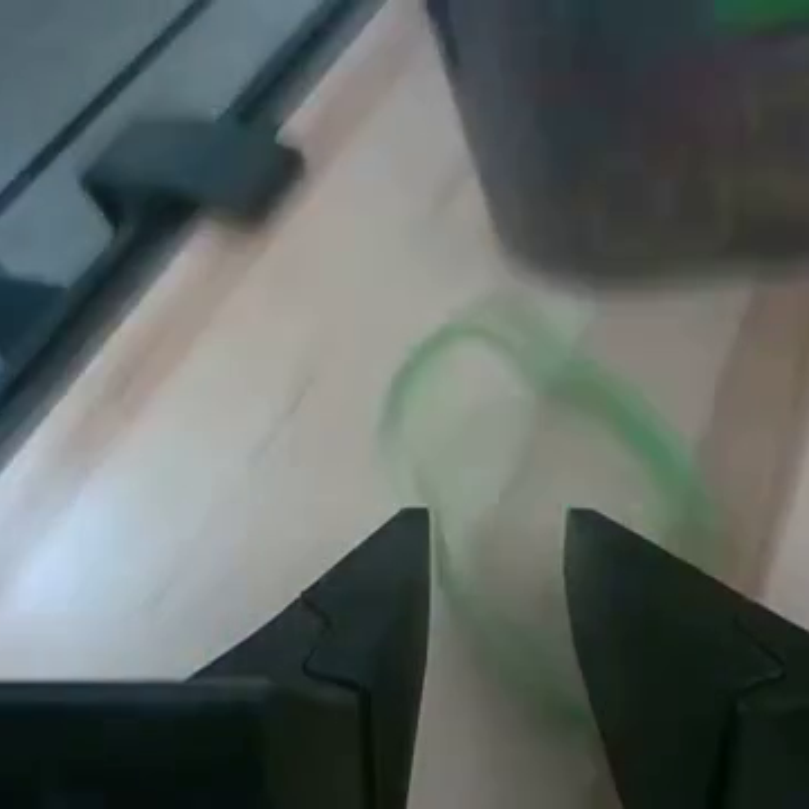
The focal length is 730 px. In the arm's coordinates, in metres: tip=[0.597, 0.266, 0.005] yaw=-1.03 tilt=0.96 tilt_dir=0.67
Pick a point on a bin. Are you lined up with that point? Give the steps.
Bin: pixel (787, 135)
Going straight down, the gripper lands at: (505, 549)
Offset right in the picture ≈ 0.049 m
Offset up in the picture ≈ 0.052 m
Picture right, in the arm's axes = (cos(yaw), sin(yaw)) = (cos(-1.03), sin(-1.03)) = (0.515, -0.857)
Picture up, in the arm's axes = (-sin(yaw), cos(yaw)) = (0.857, 0.515)
Move = offset right × picture right + offset up × picture up = 0.049 × (0.515, -0.857) + 0.052 × (0.857, 0.515) = (0.070, -0.015) m
Target = tip + move = (0.597, 0.266) + (0.070, -0.015) = (0.667, 0.251) m
Length of the move = √(0.070² + (-0.015)²) = 0.072 m
Lined up (within 0.02 m)? 0.072 ≥ 0.02, so no
